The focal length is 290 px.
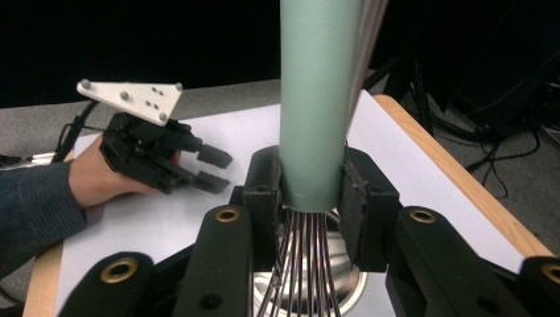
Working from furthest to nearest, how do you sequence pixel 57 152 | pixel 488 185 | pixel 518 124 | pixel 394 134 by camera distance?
pixel 518 124 > pixel 488 185 > pixel 394 134 > pixel 57 152

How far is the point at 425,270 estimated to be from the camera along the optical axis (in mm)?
56

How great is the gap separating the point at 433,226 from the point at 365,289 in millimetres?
272

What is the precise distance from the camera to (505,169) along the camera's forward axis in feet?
4.36

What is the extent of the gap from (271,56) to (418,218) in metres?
1.38

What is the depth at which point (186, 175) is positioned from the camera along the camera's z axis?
1.005ft

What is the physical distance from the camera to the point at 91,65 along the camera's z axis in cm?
113.0

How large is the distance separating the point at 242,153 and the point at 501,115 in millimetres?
1418

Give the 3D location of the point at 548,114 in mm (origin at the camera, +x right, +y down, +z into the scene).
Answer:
(1367, -222, 1448)

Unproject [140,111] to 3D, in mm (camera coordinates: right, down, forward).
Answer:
(-121, -40, 250)

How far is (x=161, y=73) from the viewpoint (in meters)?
1.25

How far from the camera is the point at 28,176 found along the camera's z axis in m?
0.30

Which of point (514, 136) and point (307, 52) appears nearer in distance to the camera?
point (307, 52)

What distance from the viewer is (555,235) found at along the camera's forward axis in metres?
1.10

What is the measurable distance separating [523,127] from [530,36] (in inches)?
20.86

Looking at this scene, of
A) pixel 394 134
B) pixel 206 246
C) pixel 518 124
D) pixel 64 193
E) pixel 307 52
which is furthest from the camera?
pixel 518 124

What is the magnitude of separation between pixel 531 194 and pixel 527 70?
52.7cm

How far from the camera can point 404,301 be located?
6.4cm

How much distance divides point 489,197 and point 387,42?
4.289ft

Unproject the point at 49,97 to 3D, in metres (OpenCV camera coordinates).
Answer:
(-0.949, -0.251, 1.176)

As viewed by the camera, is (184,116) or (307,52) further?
(184,116)

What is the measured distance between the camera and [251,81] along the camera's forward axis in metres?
1.43

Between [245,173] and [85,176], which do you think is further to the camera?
[245,173]
